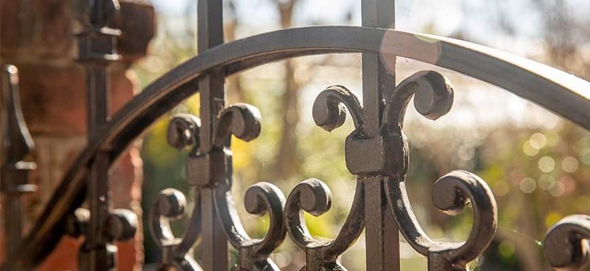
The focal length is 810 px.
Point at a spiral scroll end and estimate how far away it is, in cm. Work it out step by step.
Location: (336, 108)
Opposite edges: (312, 113), (360, 102)
Apparent size = sqrt((360 - 312)^2 + (113 - 102)^2) = 49 px
Real size: about 3.9 cm
Depth = focal length * real size / apparent size = 810 * 3.9 / 49 = 64.5 cm
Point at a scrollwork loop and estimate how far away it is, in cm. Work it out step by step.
Location: (423, 97)
Opposite edges: (383, 112), (451, 85)
Apparent size = sqrt((451 - 383)^2 + (112 - 85)^2) = 73 px
Real size: about 5.3 cm
Depth = focal length * real size / apparent size = 810 * 5.3 / 73 = 58.8 cm
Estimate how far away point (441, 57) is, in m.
0.586
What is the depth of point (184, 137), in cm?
81.0
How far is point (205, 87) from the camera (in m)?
0.784
